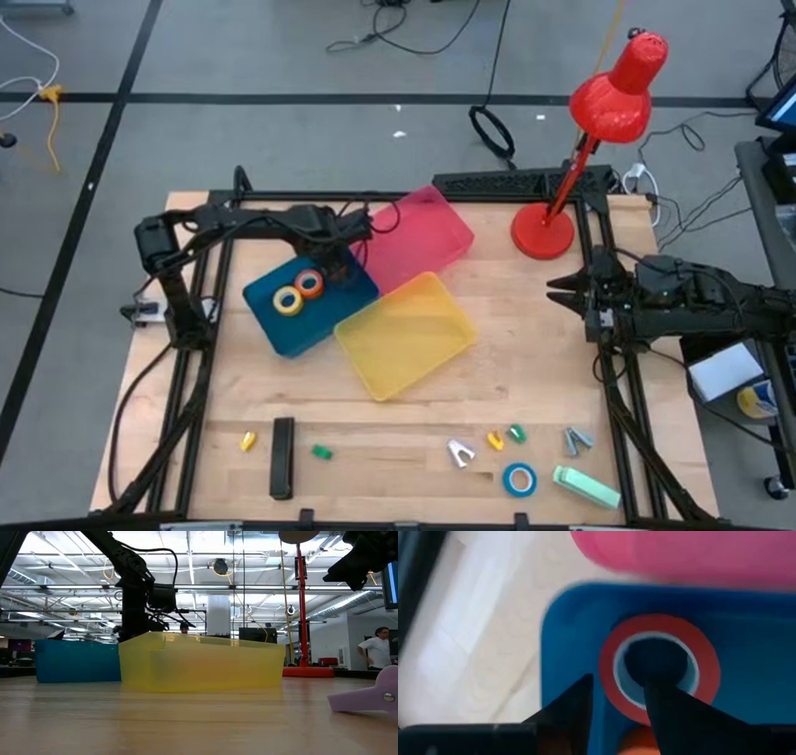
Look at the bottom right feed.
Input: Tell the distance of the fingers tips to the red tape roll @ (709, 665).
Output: 5cm
